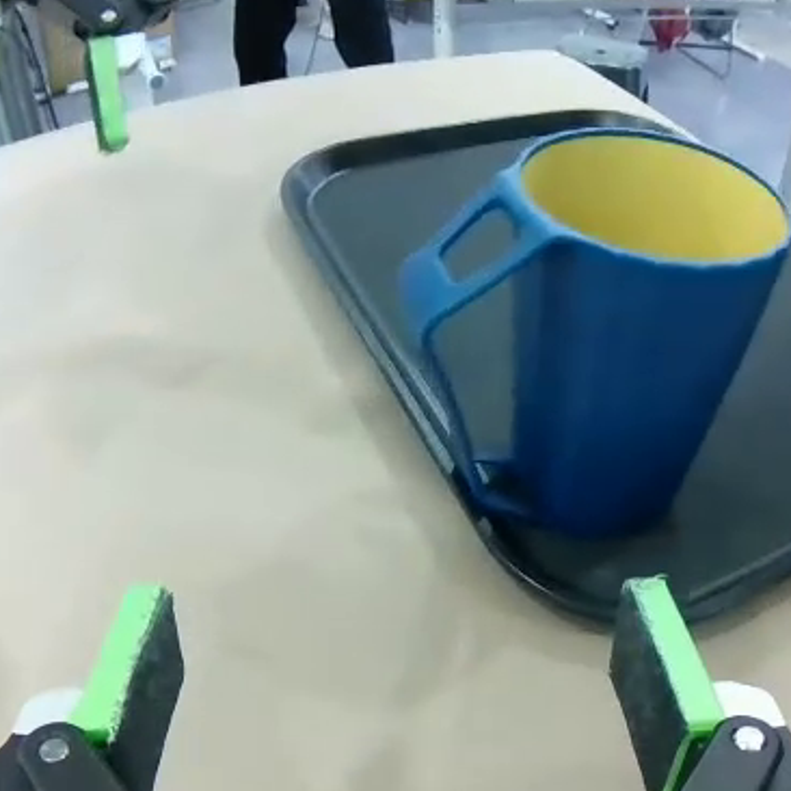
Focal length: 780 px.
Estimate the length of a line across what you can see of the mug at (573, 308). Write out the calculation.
Actual size ≈ 13.4 cm
Edge pixels: (479, 506), (656, 135)
Size in pixels = √((656 − 479)² + (506 − 135)²) = 411 px
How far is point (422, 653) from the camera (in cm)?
23.6
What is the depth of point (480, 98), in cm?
53.5
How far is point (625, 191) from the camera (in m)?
0.225
